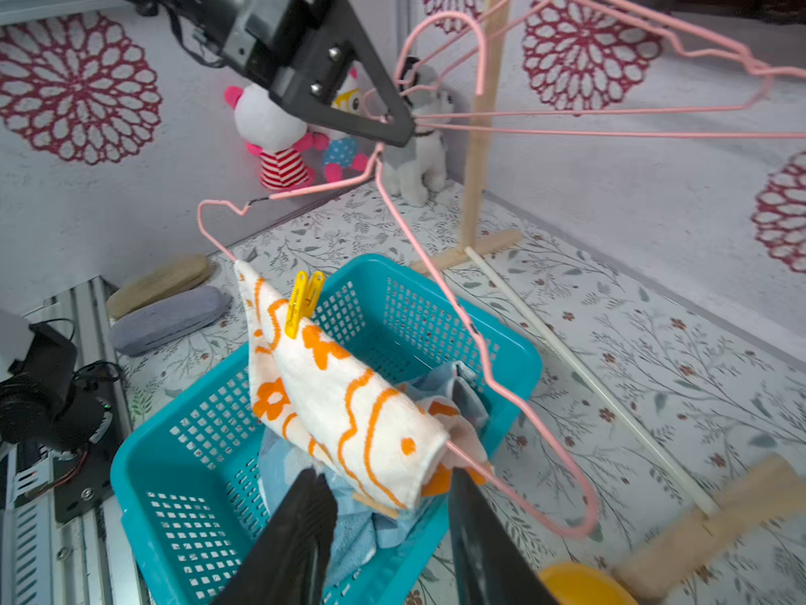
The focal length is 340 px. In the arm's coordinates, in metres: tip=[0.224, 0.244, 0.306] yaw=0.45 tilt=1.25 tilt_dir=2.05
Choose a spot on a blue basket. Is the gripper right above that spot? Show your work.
Blue basket: at (184, 467)
Where the gripper would land: (410, 591)
Offset right in the image ≈ -0.235 m
Offset up in the image ≈ 0.100 m
Image right, in the arm's axes = (cos(yaw), sin(yaw)) = (cos(0.45), sin(0.45)) = (0.900, 0.435)
Image up, in the arm's axes = (-sin(yaw), cos(yaw)) = (-0.435, 0.900)
Move = offset right × image right + offset up × image up = -0.235 × (0.900, 0.435) + 0.100 × (-0.435, 0.900) = (-0.255, -0.012) m
Goal = tip + move = (0.224, 0.244) + (-0.255, -0.012) = (-0.031, 0.232) m
Distance to move = √((-0.255)² + (-0.012)²) = 0.255 m
Lined up (within 0.02 m)? 0.255 ≥ 0.02, so no
